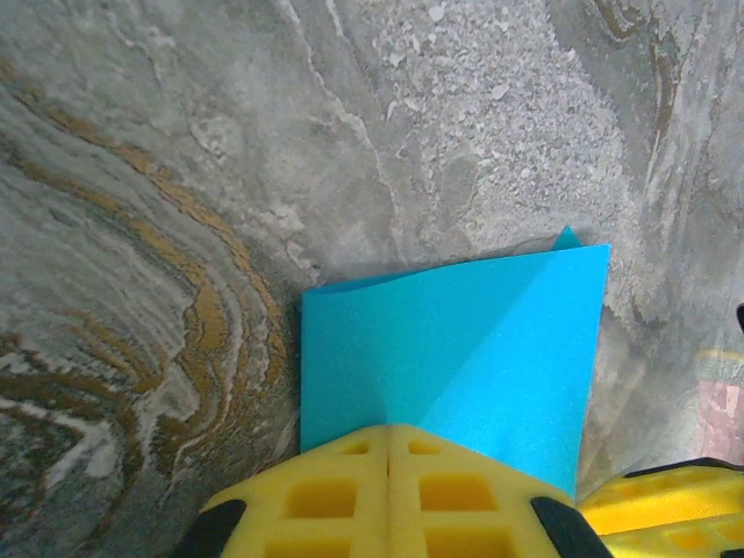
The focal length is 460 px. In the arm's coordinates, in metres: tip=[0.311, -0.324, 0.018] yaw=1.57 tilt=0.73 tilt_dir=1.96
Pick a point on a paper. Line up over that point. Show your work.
Paper: at (465, 349)
Where the gripper would land: (378, 447)
Gap right in the image ≈ 0.023 m
Gap up in the image ≈ 0.017 m
Image right, in the arm's axes = (cos(yaw), sin(yaw)) = (cos(1.57), sin(1.57)) = (0.001, 1.000)
Image up, in the arm's axes = (-sin(yaw), cos(yaw)) = (-1.000, 0.001)
Move = gap right * image right + gap up * image up = 0.023 * (0.001, 1.000) + 0.017 * (-1.000, 0.001) = (-0.017, 0.023) m
Goal = tip + move = (0.311, -0.324) + (-0.017, 0.023) = (0.294, -0.301) m
Length of the move = sqrt((-0.017)^2 + 0.023^2) = 0.029 m
Lined up before moving (within 0.02 m)? 0.029 >= 0.02, so no
